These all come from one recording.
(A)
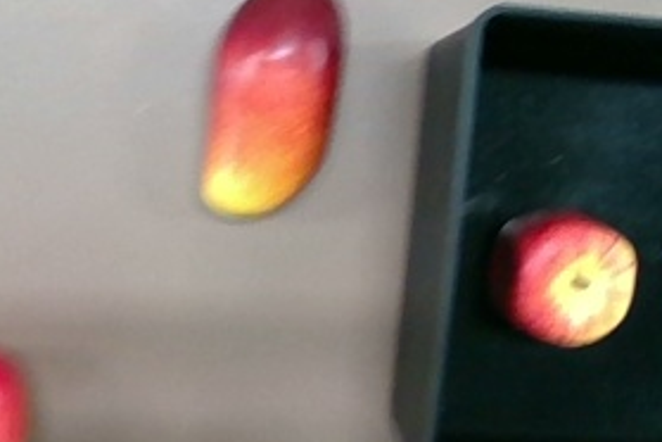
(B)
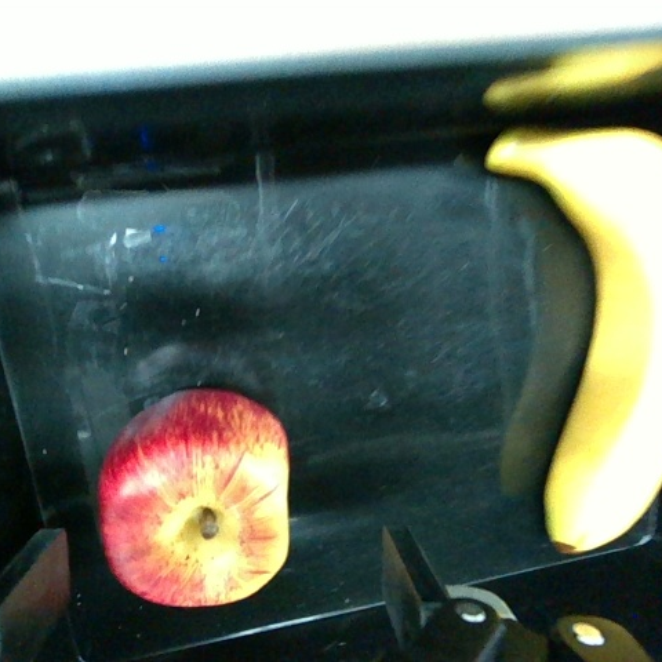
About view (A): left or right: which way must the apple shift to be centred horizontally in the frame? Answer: Left
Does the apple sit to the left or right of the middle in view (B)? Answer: Left
